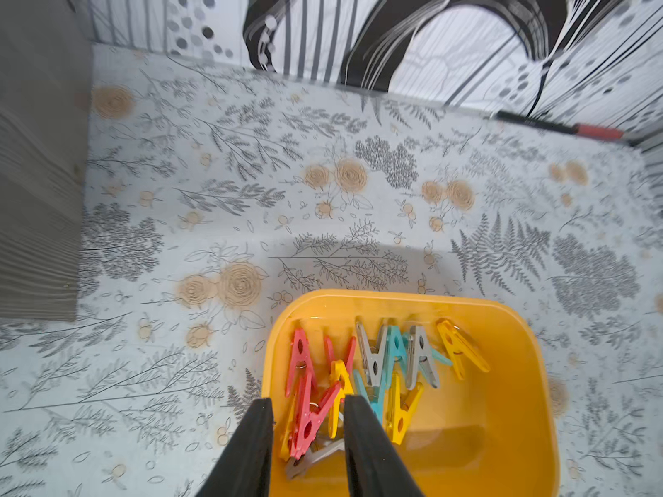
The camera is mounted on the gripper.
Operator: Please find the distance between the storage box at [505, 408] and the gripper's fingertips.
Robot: I'd put it at 282 millimetres.
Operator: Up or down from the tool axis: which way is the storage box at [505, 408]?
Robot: In the gripper's frame, pointing straight at the storage box at [505, 408] requires the gripper to move down.
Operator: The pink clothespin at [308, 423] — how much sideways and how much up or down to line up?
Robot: It needs 6 millimetres to the right and 137 millimetres down.
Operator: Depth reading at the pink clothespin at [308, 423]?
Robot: Close to 231 millimetres.
